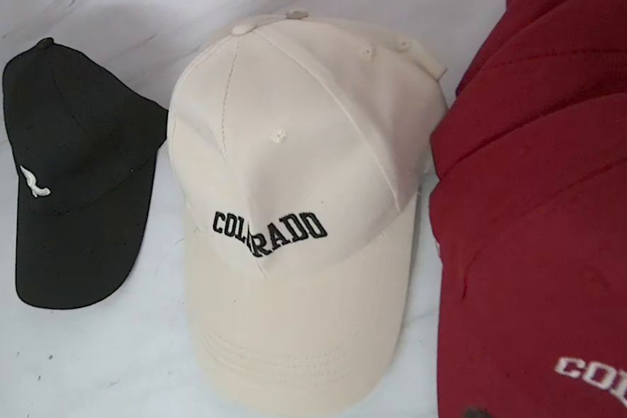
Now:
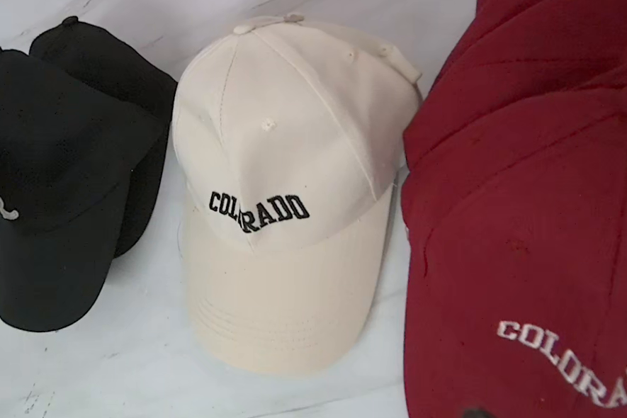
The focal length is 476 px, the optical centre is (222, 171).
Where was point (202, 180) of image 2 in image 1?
[204, 199]
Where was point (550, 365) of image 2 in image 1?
[624, 411]
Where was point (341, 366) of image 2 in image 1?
[365, 397]
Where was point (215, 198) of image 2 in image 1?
[220, 218]
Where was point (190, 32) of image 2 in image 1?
[184, 29]
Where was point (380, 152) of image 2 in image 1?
[404, 160]
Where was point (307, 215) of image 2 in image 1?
[324, 233]
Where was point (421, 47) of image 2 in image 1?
[442, 39]
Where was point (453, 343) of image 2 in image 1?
[497, 376]
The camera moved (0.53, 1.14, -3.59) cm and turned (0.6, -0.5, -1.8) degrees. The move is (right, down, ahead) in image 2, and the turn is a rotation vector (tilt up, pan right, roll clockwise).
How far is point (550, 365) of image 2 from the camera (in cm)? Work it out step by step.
Same point in image 1: (624, 411)
Lens distortion: small, but non-square pixels can throw off triangulation
Depth ≈ 22.7 cm
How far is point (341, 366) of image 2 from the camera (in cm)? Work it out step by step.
Same point in image 1: (365, 397)
Lens distortion: small, but non-square pixels can throw off triangulation
Depth ≈ 33.9 cm
